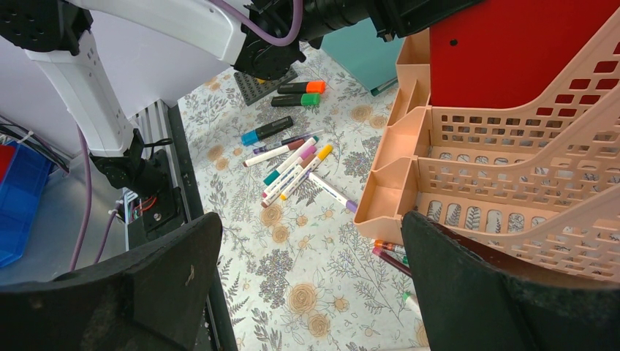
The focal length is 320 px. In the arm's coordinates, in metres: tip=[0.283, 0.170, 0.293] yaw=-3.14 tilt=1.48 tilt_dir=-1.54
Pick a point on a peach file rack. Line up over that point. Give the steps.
Peach file rack: pixel (507, 172)
Spot straight below the gripper: (396, 323)
Error right in the picture ~ 0.147 m
Error up in the picture ~ 0.128 m
Picture right, in the arm's axes = (cos(yaw), sin(yaw)) = (cos(-3.14), sin(-3.14)) = (-1.000, -0.002)
Picture up, in the arm's axes = (-sin(yaw), cos(yaw)) = (0.002, -1.000)
Move = error right * picture right + error up * picture up = 0.147 * (-1.000, -0.002) + 0.128 * (0.002, -1.000) = (-0.147, -0.128) m
New position = tip + move = (0.283, 0.170) + (-0.147, -0.128) = (0.136, 0.042) m
Length of the move = sqrt((-0.147)**2 + (-0.128)**2) = 0.195 m
Already lined up (within 0.02 m)? 0.195 >= 0.02, so no
